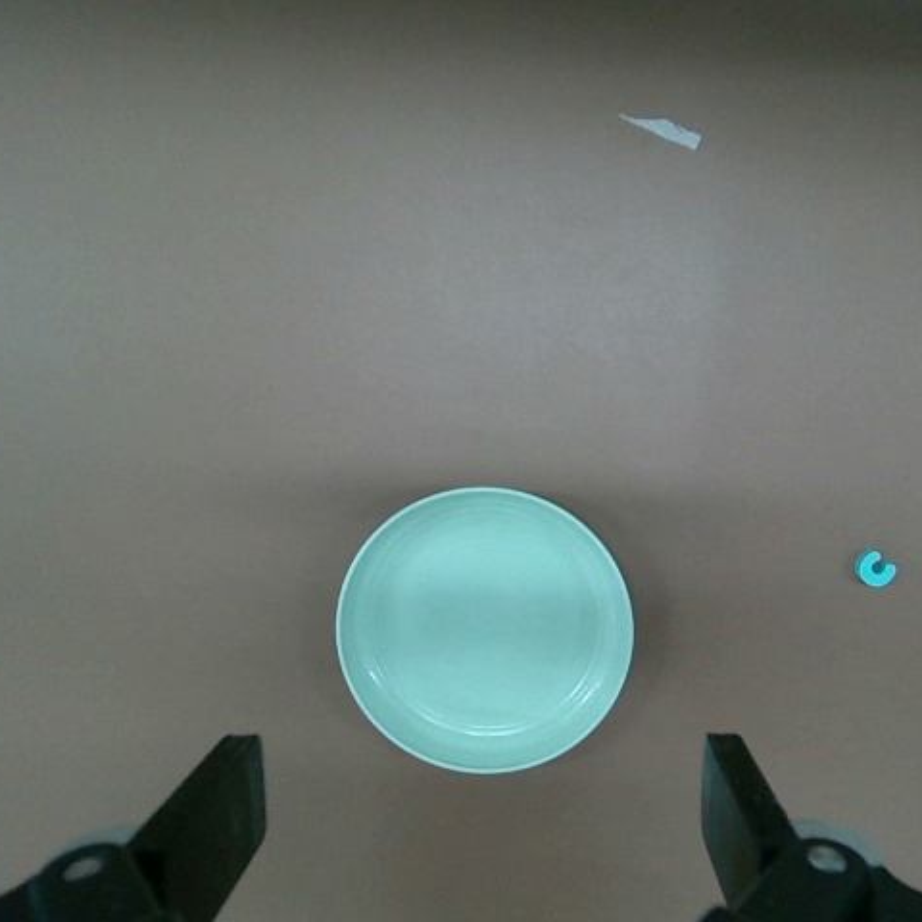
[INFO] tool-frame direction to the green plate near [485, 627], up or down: Down.
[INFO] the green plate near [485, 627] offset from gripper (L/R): Left: 2.3 centimetres.
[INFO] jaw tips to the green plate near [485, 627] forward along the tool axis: 34.7 centimetres.
